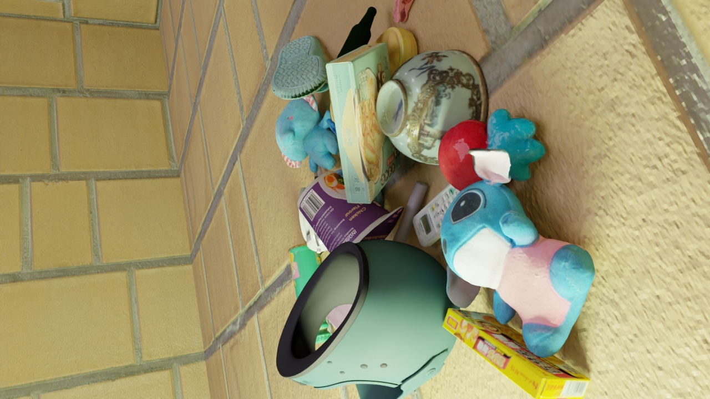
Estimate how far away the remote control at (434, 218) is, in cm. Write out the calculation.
Edge pixels: (449, 184), (423, 246)
Physical size parallel to the image plane: about 9.2 cm
Size in the image = sqrt((449 - 423)^2 + (246 - 184)^2) = 67 px
Focal length: about 510 px
Depth = focal length * physical size / size in the image = 510 * 9.2 / 67 = 70.0 cm
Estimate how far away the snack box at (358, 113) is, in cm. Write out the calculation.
Edge pixels: (355, 49), (372, 202)
Physical size parallel to the image plane: about 21.7 cm
Size in the image = sqrt((372 - 355)^2 + (202 - 49)^2) = 154 px
Depth = focal length * physical size / size in the image = 510 * 21.7 / 154 = 71.9 cm
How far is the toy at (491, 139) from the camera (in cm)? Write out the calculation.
Edge pixels: (438, 150), (545, 150)
Physical size parallel to the image plane: about 12.5 cm
Size in the image = 545 - 438 = 107 px
Depth = focal length * physical size / size in the image = 510 * 12.5 / 107 = 59.6 cm
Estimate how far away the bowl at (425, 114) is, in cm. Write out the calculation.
Edge pixels: (391, 141), (476, 61)
Physical size parallel to the image plane: about 15.5 cm
Size in the image = sqrt((476 - 391)^2 + (141 - 61)^2) = 117 px
Depth = focal length * physical size / size in the image = 510 * 15.5 / 117 = 67.6 cm
